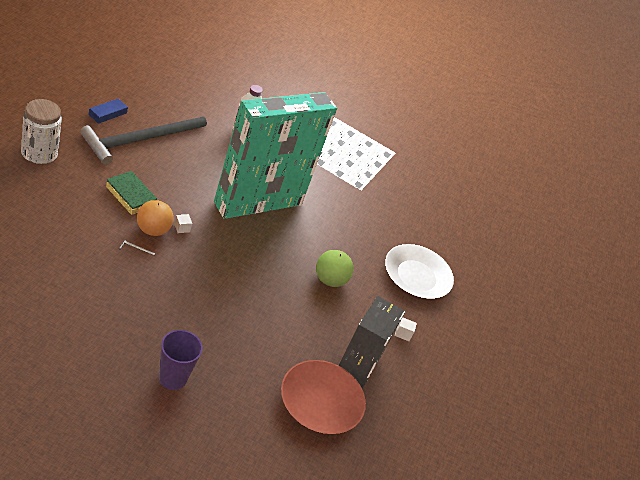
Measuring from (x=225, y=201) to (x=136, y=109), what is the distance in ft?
1.299

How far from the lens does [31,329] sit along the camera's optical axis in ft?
5.461

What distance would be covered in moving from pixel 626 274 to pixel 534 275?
0.282 meters

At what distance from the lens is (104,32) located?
7.821ft

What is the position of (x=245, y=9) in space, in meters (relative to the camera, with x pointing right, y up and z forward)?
(-0.223, 0.690, 2.666)

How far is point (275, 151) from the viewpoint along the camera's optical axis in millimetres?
1928

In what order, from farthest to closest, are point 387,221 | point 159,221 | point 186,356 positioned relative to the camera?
point 387,221 → point 159,221 → point 186,356

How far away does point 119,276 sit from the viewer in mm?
1813

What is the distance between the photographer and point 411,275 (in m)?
2.053

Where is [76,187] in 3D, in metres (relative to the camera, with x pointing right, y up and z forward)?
(-0.534, 0.115, 1.954)

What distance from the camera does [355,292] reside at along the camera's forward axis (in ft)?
6.462

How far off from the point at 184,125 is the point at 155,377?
2.414 feet

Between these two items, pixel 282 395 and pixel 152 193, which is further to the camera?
pixel 152 193

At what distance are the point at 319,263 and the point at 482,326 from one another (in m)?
0.402

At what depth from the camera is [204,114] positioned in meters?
2.259

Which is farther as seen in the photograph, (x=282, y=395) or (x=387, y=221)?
(x=387, y=221)

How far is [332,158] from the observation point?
2.280m
